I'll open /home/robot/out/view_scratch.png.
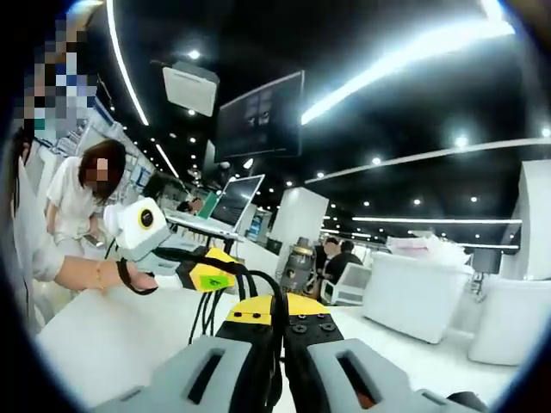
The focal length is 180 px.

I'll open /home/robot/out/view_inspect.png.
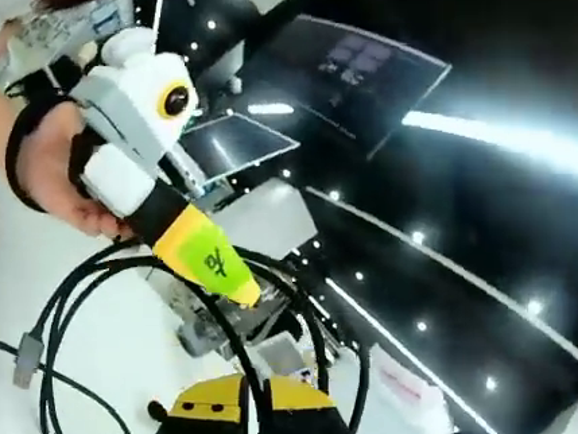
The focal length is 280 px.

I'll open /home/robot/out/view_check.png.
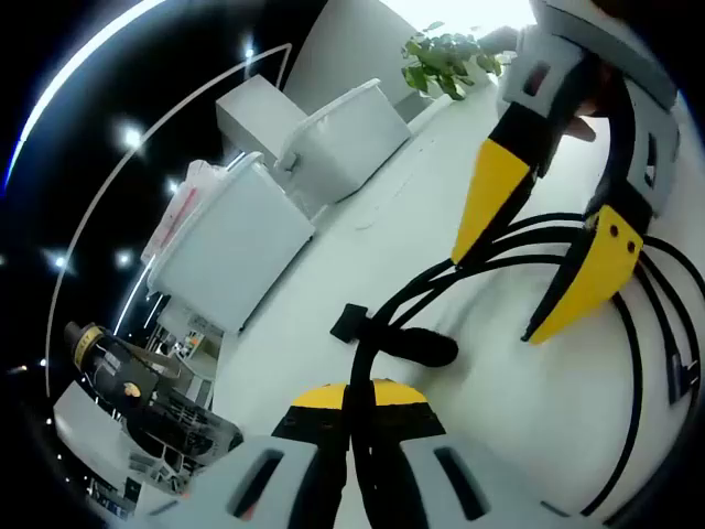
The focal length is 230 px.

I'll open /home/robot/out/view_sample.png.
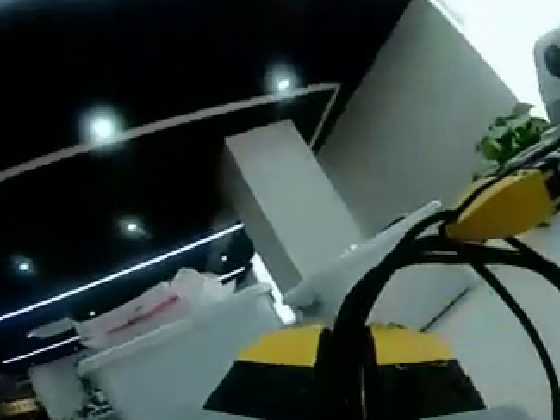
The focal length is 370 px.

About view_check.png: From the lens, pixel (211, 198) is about 1.4 ft away.
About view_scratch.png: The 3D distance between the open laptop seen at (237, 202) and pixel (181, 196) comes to 20.3 ft.
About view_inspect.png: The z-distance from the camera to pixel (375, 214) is 13.0 ft.
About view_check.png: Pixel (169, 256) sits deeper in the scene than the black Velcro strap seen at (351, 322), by 0.6 ft.
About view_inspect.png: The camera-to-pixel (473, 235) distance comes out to 8.4 ft.
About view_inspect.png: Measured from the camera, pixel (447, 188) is 8.6 ft away.
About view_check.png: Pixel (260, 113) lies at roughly 7.2 ft from the camera.
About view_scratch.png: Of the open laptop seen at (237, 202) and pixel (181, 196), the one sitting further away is pixel (181, 196).
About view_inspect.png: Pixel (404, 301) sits 14.1 ft from the camera.
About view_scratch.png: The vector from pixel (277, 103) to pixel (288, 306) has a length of 2.4 ft.
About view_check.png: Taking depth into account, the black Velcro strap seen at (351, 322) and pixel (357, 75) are 11.1 ft apart.
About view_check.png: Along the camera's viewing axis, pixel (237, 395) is 0.9 ft out.
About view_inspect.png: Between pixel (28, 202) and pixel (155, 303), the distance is 1.2 ft.
